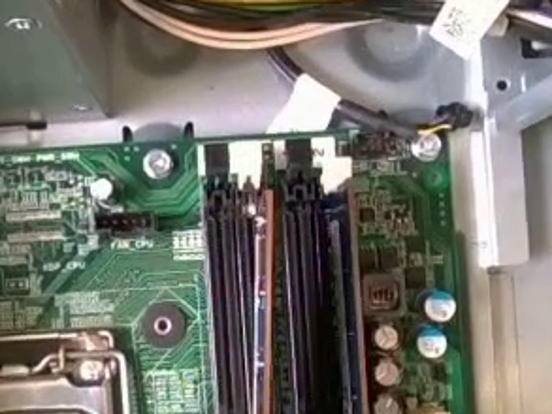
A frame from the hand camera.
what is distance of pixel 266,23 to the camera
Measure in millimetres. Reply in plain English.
Pixel 266,23 sits about 205 millimeters away.
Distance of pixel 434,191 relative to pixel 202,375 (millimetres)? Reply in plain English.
Straight line: 80 millimeters.
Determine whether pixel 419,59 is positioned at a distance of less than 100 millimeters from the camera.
no
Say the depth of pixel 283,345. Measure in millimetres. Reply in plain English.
Looks like 182 millimeters.
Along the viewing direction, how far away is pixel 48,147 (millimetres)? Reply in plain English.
Pixel 48,147 sits about 198 millimeters away.
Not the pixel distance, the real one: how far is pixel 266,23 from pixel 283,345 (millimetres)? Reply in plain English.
Roughly 86 millimeters.
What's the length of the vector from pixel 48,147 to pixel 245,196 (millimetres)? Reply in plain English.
My estimate is 55 millimeters.
